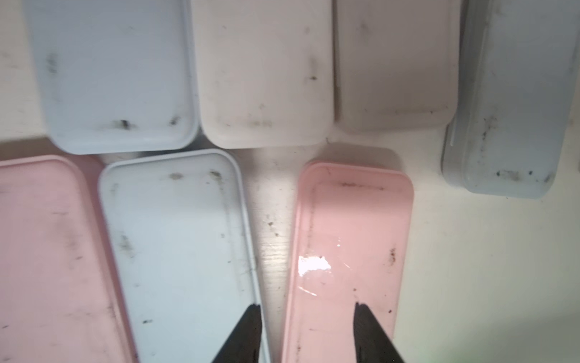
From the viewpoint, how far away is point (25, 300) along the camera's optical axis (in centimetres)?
16.9

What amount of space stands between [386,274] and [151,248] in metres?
0.169

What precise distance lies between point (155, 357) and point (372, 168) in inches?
7.78

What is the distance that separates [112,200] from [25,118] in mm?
90

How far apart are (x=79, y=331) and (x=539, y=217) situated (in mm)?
391

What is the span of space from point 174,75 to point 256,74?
0.051 meters

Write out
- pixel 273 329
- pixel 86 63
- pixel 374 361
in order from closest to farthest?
pixel 374 361 < pixel 86 63 < pixel 273 329

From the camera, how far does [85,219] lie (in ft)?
0.541

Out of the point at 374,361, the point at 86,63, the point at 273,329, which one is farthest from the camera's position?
the point at 273,329

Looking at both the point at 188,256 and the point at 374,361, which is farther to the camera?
the point at 188,256

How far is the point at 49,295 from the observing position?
16.9 cm

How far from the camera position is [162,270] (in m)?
0.171

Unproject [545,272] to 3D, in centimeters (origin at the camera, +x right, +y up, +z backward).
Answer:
(26.1, -8.6, -22.7)

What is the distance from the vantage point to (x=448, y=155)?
0.194 meters

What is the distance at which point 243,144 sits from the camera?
16.3 cm

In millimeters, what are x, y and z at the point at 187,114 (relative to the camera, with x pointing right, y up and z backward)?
(-65, 40, -160)

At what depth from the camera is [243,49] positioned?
0.155 meters

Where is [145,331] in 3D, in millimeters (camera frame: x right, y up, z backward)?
(-98, -96, -175)

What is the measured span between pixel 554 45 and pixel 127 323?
1.206ft

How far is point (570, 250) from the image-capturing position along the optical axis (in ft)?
0.739

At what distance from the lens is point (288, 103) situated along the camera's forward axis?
160 millimetres

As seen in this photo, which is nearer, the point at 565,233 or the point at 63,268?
the point at 63,268

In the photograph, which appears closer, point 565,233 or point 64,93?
point 64,93
